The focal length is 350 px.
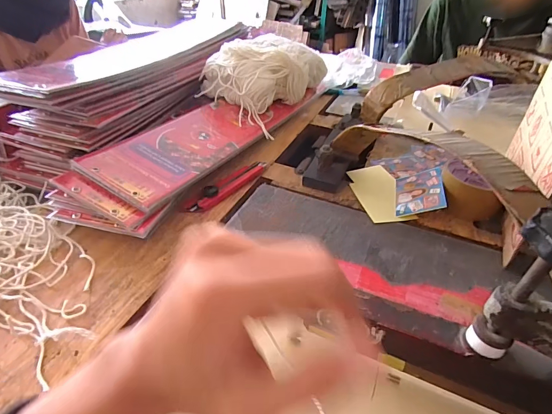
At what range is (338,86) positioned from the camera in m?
0.794

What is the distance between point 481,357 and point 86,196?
0.377m

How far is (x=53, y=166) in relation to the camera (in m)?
0.456

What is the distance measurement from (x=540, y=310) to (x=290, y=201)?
12.08 inches

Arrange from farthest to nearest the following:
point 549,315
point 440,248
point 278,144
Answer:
point 278,144, point 440,248, point 549,315

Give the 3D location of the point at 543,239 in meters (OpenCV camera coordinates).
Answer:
(0.123, 0.015, 0.161)

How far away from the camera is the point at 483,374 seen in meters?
0.221

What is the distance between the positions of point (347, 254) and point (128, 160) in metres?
0.280

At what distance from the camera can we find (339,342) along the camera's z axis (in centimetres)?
12.8

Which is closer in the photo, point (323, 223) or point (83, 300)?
point (83, 300)

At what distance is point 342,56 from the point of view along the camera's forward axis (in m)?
0.781

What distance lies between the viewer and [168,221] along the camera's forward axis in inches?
16.87

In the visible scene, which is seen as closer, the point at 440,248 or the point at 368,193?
the point at 440,248

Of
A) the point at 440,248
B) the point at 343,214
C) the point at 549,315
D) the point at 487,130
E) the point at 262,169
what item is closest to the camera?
the point at 549,315

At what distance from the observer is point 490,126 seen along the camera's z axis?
25.81 inches

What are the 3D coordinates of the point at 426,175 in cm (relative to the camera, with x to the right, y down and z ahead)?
(20.9, -4.3, 48.5)

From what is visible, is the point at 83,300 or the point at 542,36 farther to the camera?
the point at 542,36

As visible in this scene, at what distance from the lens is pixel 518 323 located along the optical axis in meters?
0.193

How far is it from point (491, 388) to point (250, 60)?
21.00 inches

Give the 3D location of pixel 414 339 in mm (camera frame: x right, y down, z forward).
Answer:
(93, 89, 235)

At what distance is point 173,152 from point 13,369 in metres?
0.279

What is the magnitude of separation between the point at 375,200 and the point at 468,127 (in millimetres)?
354

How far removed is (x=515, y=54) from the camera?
0.694 meters
